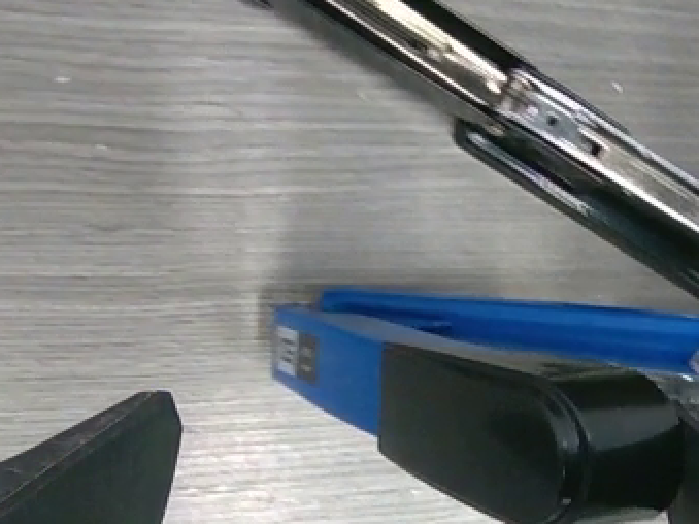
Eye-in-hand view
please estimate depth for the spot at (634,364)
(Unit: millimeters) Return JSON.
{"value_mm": 204}

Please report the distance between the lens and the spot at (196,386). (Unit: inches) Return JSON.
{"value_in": 10.5}

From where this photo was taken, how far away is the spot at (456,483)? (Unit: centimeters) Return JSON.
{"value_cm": 15.0}

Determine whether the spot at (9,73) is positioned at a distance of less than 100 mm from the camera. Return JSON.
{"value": false}

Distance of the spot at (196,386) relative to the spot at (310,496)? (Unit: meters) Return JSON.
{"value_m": 0.055}

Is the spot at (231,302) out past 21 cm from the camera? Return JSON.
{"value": true}

